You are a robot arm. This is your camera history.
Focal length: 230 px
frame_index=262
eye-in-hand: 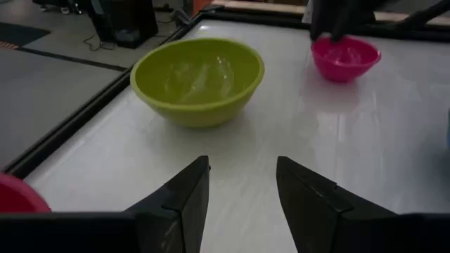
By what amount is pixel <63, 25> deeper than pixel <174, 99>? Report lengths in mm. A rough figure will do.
Something like 2546mm.
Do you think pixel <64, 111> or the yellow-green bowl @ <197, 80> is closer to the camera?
It looks like the yellow-green bowl @ <197, 80> is nearer.
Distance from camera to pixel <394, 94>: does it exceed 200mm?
Yes
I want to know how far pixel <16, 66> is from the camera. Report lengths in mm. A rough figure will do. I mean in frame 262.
It's roughly 2215mm from the lens.
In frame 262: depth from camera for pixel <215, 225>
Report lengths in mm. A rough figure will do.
About 248mm.
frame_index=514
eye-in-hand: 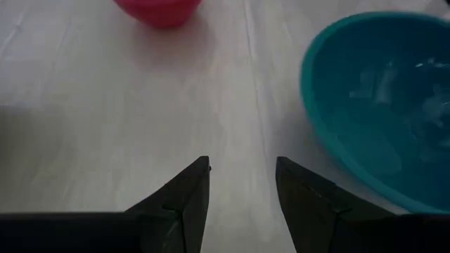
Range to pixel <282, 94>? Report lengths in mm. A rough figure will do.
Around 227mm.
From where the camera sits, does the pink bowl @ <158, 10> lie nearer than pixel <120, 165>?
No
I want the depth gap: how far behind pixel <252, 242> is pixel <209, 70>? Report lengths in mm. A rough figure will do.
Estimated 79mm.
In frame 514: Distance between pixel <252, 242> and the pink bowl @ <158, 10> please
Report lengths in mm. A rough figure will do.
roughly 228mm
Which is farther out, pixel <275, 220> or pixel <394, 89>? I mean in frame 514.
Pixel <394, 89>, by depth.
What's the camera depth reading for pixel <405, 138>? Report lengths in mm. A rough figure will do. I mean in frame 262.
Around 326mm.
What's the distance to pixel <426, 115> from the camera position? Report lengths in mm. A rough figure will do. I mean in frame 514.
Somewhere near 190mm.
